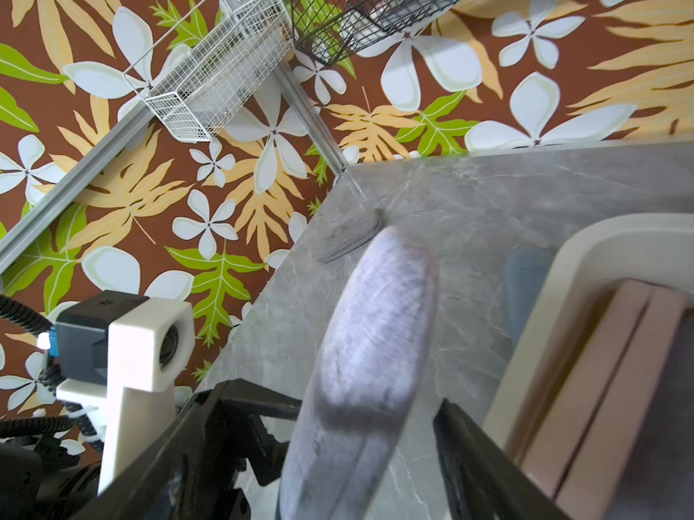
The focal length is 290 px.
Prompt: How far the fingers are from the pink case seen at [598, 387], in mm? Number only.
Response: 168

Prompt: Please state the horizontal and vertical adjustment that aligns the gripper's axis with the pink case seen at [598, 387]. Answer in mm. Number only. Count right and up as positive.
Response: (155, -41)

